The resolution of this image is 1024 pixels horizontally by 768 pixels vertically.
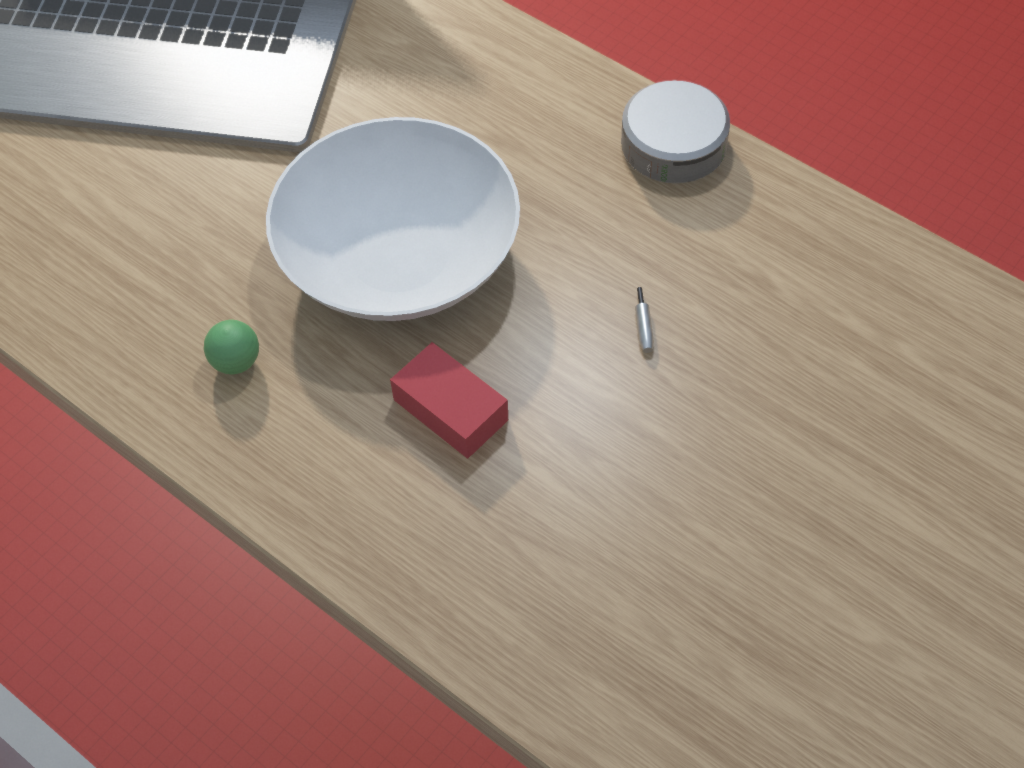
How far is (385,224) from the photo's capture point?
115.1cm

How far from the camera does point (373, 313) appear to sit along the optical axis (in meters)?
1.05

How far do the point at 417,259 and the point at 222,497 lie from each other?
0.24 meters

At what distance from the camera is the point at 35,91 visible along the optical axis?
122.7cm

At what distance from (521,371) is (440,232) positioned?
0.14 meters

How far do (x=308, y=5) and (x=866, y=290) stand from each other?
537 millimetres

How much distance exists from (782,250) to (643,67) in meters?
1.32

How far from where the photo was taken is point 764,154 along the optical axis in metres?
1.19

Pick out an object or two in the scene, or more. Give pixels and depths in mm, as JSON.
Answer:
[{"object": "can", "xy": [675, 131], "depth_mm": 1155}, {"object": "bowl", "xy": [393, 218], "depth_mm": 1154}]

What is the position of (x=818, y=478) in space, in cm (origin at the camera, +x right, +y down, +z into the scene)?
(21.3, 6.6, 102.5)

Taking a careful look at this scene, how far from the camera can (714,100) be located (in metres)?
1.17

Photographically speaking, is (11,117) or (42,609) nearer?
(11,117)

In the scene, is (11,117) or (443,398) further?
(11,117)

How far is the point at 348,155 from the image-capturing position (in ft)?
3.78

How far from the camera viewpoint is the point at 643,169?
1.17 metres

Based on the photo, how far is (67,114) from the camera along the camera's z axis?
3.977ft

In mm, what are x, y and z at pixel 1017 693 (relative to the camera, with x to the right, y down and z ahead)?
(321, 197, 938)

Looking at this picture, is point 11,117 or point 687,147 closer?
point 687,147
